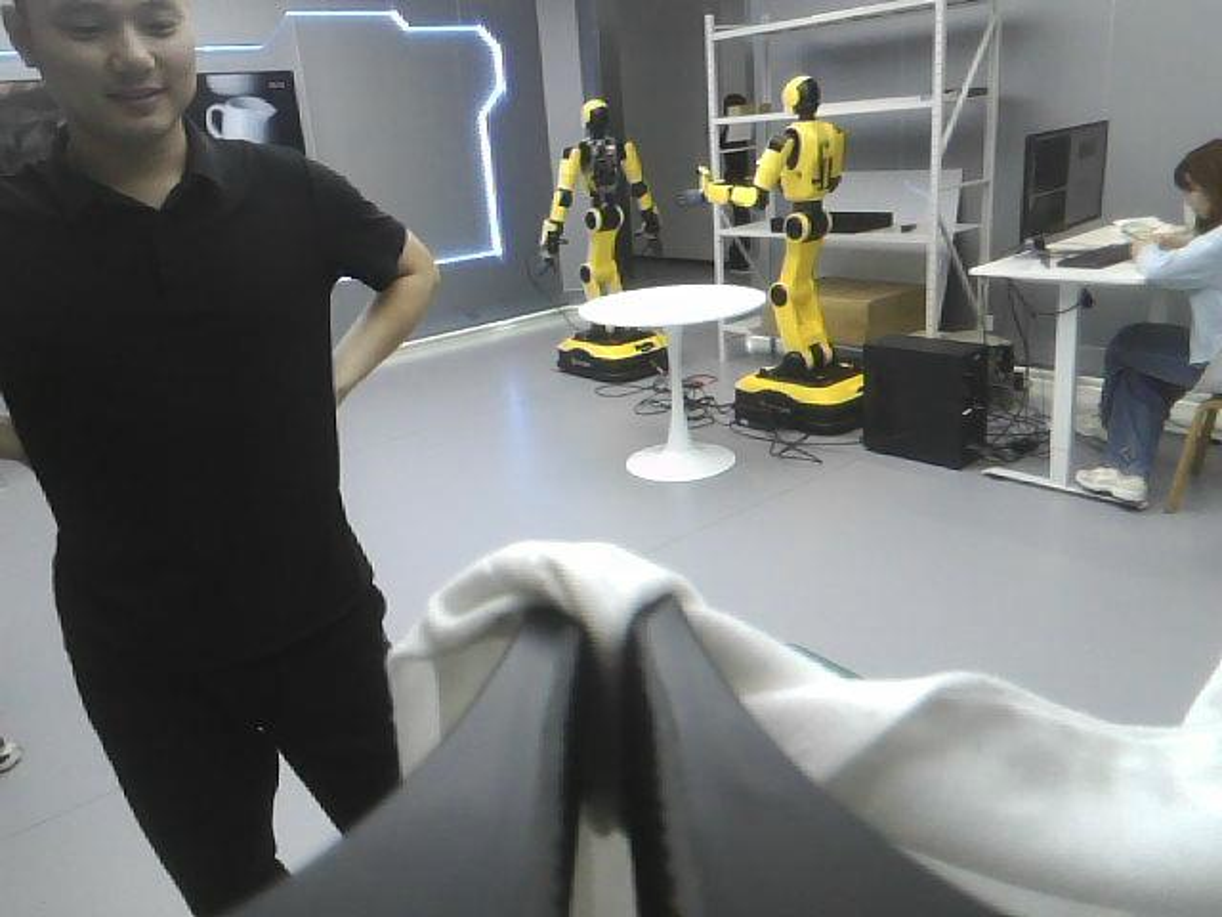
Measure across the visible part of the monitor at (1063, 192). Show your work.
Physical span ≈ 34.5 cm
Edges: (1061, 232), (1067, 129)
Span in pixels = √((1067 - 1061)² + (232 - 129)²) = 103 px
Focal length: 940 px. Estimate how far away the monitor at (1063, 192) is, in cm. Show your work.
Distance = focal length · physical span / span in pixels = 940 · 34.5 / 103 = 314.9 cm
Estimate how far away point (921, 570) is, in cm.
303.9
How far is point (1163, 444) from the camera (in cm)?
385.2
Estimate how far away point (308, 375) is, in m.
1.10
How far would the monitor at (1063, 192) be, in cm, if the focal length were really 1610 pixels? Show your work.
Distance = focal length · physical span / span in pixels = 1610 · 34.5 / 103 = 539.3 cm
